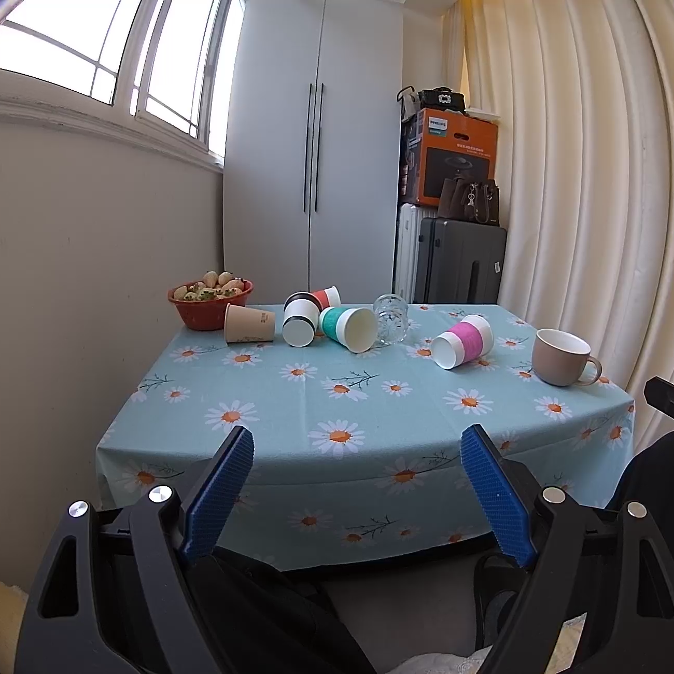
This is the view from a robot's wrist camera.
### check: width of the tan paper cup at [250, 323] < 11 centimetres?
Yep.

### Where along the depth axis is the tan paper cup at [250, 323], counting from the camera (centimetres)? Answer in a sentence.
From the viewpoint of this photo, the tan paper cup at [250, 323] is 51.4 centimetres away.

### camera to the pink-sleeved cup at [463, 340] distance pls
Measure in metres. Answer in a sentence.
The pink-sleeved cup at [463, 340] sits 0.469 metres from the camera.

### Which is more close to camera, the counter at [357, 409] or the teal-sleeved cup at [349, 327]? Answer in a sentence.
The counter at [357, 409] and the teal-sleeved cup at [349, 327] differ in depth, and the closer of them is the counter.

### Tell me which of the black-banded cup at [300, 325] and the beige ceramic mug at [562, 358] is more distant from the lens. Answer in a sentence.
Given the black-banded cup at [300, 325] and the beige ceramic mug at [562, 358], the farther one from the lens is the black-banded cup.

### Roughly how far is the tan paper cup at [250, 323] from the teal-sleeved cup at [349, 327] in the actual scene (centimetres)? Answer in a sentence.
From the tan paper cup at [250, 323] to the teal-sleeved cup at [349, 327] it is 16.7 centimetres.

